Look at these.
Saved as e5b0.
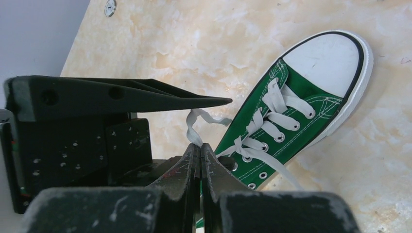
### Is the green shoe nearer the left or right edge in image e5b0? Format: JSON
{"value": "right"}

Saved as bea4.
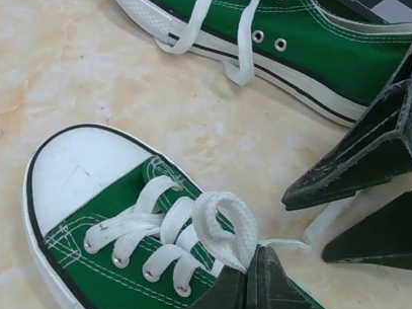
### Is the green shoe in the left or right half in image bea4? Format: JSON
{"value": "left"}

